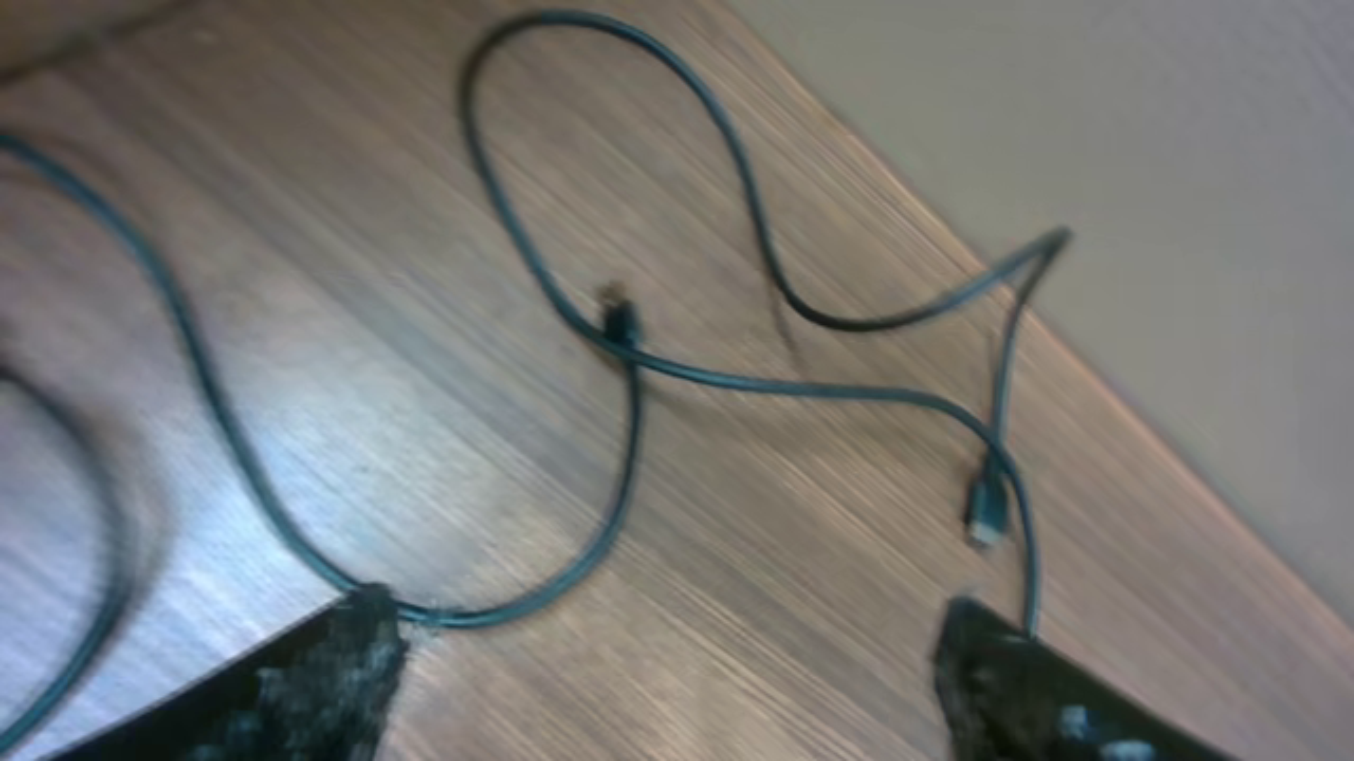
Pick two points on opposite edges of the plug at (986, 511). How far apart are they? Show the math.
True size ≈ 4.6 cm
Opposite edges: (986, 457), (986, 546)
Apparent size = 546 - 457 = 89 px
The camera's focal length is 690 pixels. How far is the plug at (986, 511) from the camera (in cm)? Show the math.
Distance from the camera = focal length · true size / apparent size = 690 · 4.6 / 89 = 35.7 cm
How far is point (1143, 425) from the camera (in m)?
0.415
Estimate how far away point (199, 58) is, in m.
0.274
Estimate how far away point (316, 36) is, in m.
0.295
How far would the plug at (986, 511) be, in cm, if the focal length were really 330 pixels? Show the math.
Distance from the camera = focal length · true size / apparent size = 330 · 4.6 / 89 = 17.1 cm
